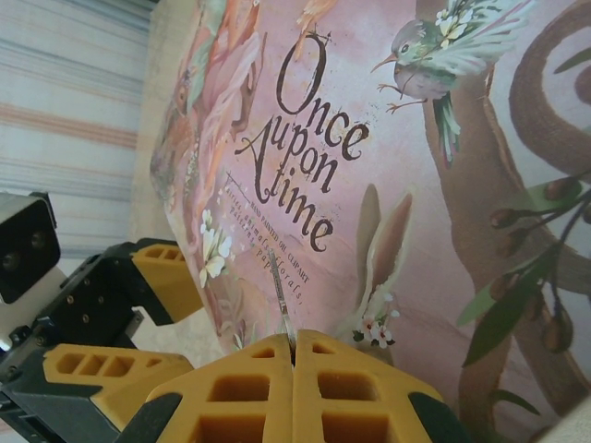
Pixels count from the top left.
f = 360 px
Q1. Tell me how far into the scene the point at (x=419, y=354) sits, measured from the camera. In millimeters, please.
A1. 76 millimeters

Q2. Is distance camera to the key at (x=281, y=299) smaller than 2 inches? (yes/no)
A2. no

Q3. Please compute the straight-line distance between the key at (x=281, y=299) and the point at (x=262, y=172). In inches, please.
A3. 1.8 inches

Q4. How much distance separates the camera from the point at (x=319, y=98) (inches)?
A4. 4.3 inches

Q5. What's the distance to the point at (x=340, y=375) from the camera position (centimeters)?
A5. 7.3 centimeters

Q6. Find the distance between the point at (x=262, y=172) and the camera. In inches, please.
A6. 5.2 inches

